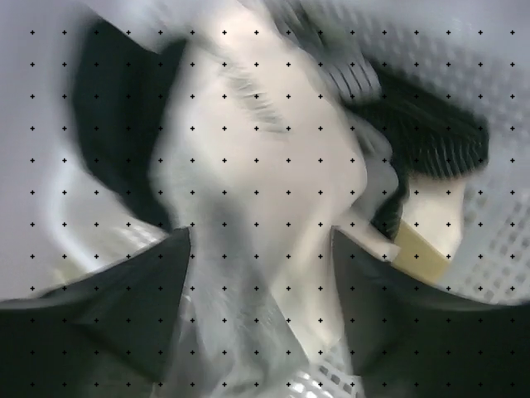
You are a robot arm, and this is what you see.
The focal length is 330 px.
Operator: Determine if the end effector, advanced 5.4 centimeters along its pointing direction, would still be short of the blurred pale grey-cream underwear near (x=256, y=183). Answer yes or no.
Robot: no
